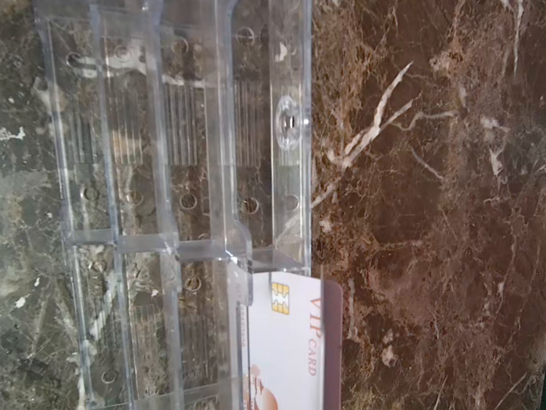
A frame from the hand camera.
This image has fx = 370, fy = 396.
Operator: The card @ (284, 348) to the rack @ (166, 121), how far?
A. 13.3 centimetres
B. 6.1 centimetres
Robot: A. 13.3 centimetres
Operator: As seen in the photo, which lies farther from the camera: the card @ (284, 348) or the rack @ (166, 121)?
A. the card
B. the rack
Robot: B. the rack
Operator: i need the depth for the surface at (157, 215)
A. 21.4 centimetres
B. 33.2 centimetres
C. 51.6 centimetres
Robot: A. 21.4 centimetres
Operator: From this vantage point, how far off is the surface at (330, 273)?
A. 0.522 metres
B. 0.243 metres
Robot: B. 0.243 metres
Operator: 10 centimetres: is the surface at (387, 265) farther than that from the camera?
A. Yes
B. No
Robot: A. Yes
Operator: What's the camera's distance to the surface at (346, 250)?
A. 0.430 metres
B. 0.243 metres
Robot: B. 0.243 metres
